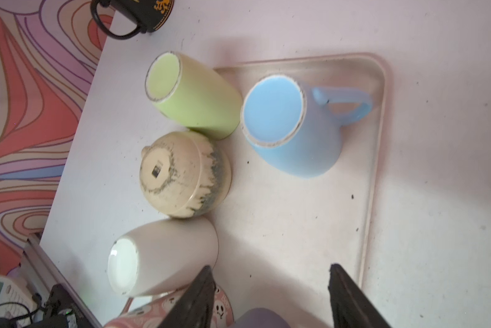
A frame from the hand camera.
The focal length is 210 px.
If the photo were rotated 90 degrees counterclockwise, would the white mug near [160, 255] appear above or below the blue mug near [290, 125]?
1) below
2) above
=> 1) below
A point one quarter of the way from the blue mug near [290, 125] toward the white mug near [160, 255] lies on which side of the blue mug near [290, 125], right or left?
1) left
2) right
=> 1) left
